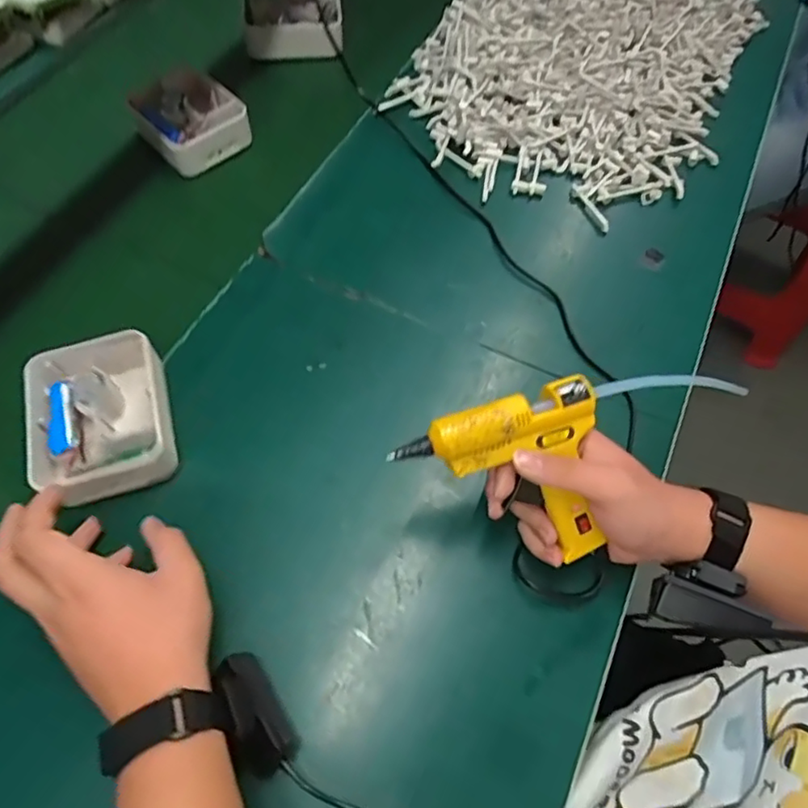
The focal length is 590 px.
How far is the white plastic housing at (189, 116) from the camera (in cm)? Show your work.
Edges: (149, 143), (234, 94)
Real size ~ 11.3 cm
Apparent size = sqrt((234 - 149)**2 + (143 - 94)**2) = 98 px
Depth = focal length * real size / apparent size = 590 * 11.3 / 98 = 68.0 cm
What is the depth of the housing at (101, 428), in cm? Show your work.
Edges: (99, 336), (98, 501)
Real size ~ 13.4 cm
Apparent size = sqrt((99 - 98)**2 + (501 - 336)**2) = 165 px
Depth = focal length * real size / apparent size = 590 * 13.4 / 165 = 47.9 cm
